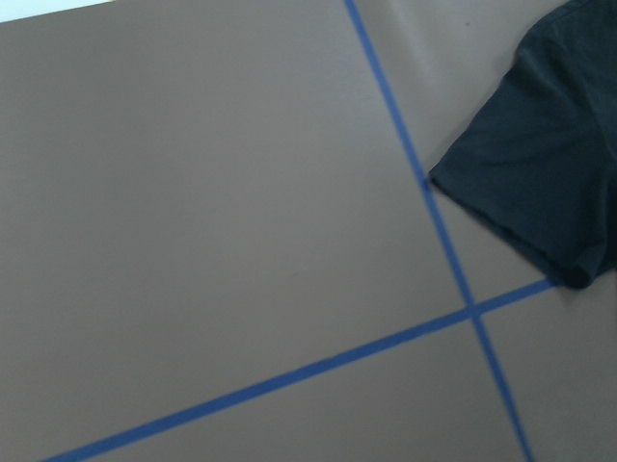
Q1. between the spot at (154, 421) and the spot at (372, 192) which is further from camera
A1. I'd go with the spot at (372, 192).

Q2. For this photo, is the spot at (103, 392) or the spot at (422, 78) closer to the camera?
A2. It's the spot at (103, 392).

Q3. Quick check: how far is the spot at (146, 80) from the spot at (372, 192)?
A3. My estimate is 221 millimetres.

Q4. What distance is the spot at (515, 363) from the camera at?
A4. Maybe 377 millimetres.

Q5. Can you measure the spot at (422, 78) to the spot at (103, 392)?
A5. Looks like 387 millimetres.

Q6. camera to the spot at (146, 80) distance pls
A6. Roughly 391 millimetres from the viewpoint.

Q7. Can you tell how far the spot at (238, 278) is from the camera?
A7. Maybe 361 millimetres.

